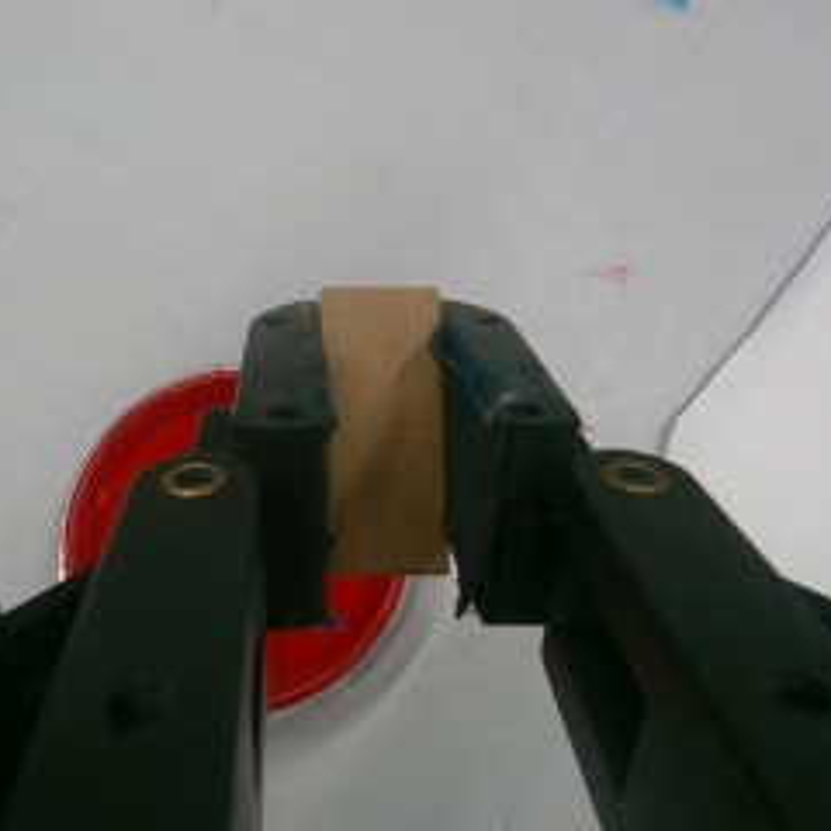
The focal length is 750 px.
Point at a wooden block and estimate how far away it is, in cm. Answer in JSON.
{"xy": [379, 320], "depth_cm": 10.1}
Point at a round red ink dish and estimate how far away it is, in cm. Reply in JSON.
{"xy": [150, 438], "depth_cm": 17.1}
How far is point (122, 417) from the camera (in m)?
0.171
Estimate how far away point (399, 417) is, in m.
0.101
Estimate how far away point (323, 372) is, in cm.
9.0
